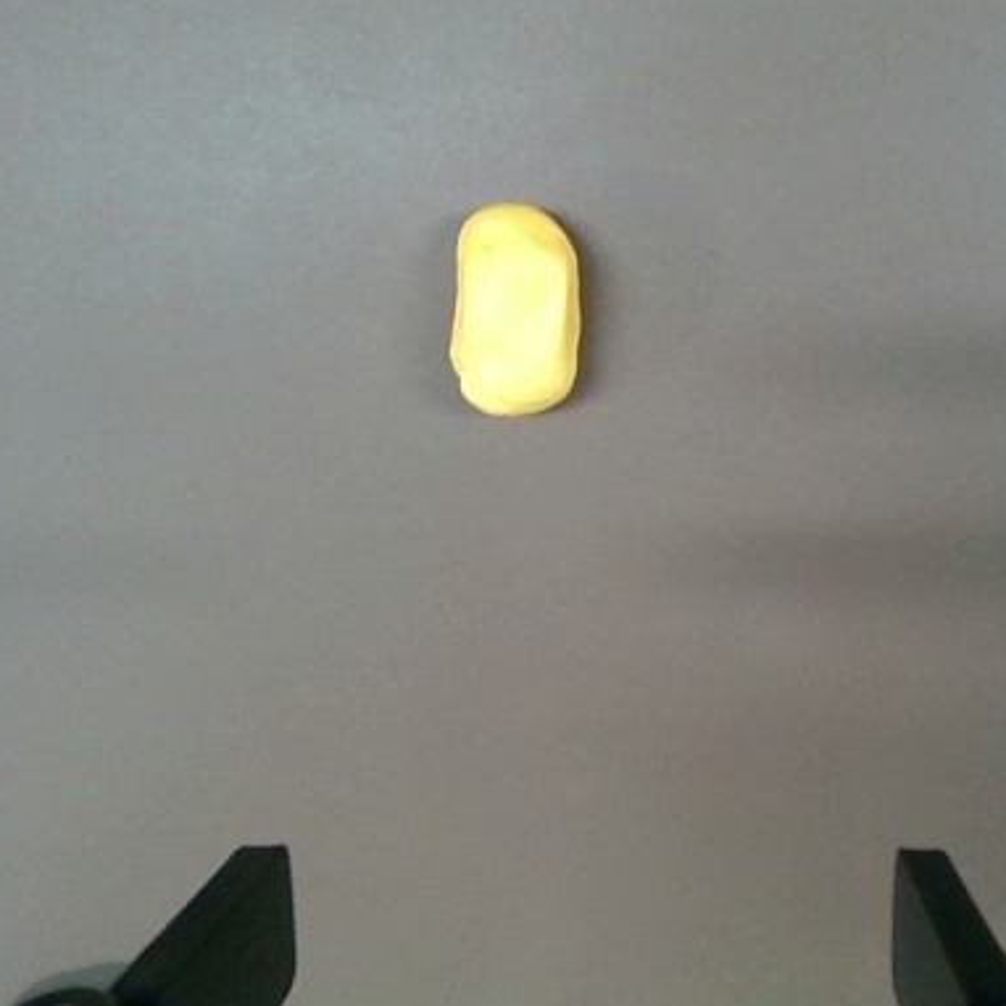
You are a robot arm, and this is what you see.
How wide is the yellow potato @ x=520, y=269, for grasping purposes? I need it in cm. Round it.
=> 5
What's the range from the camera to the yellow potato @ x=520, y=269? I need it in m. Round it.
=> 0.43
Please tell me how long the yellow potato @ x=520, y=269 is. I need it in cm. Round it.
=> 9
